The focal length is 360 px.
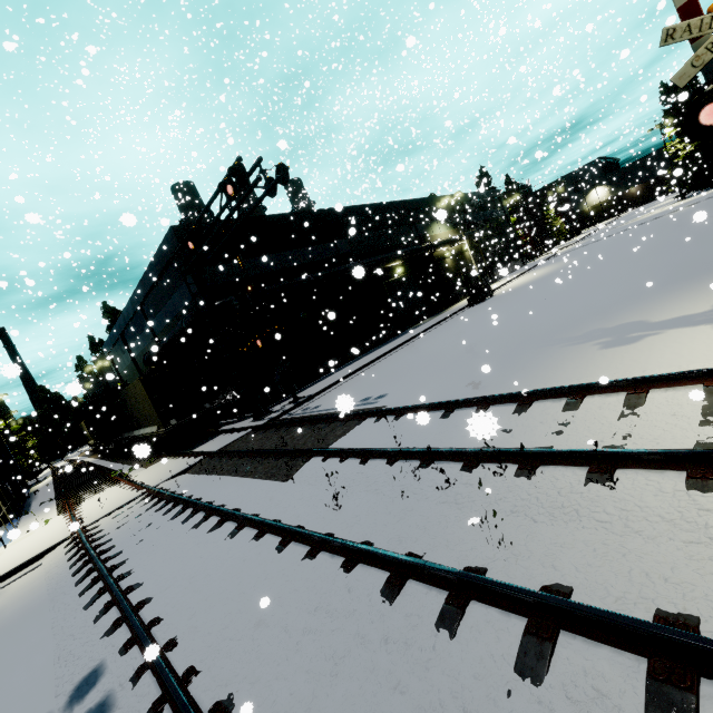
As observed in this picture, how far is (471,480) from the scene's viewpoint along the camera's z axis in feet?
16.8

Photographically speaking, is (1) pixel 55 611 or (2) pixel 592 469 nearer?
(2) pixel 592 469

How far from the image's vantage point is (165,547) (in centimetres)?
737

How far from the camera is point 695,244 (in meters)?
15.6

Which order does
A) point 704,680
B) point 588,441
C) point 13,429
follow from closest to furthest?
point 704,680
point 588,441
point 13,429

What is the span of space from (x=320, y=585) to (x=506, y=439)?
356cm

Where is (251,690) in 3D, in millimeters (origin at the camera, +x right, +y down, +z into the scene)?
(-970, 3075, 3285)

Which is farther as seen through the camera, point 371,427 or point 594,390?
point 371,427

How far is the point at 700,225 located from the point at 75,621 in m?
30.7

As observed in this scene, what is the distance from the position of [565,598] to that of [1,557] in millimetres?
17235

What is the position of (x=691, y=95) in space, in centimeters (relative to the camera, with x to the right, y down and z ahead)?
(4290, -3348, 4569)

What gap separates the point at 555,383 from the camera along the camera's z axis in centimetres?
735

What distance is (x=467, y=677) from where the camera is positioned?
2.62 meters

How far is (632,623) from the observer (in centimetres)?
232

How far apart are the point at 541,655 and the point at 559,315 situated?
13.1 m

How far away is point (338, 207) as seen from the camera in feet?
25.6

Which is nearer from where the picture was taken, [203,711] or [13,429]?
[203,711]

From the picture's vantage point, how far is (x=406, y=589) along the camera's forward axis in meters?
3.66

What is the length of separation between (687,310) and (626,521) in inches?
307

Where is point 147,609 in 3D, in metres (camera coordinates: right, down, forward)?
(-3.12, 3.79, 5.32)

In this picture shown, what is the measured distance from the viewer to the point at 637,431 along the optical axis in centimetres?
455

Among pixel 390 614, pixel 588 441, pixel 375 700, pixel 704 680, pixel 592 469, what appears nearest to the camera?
pixel 704 680

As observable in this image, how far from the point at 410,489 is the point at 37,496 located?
3366 centimetres
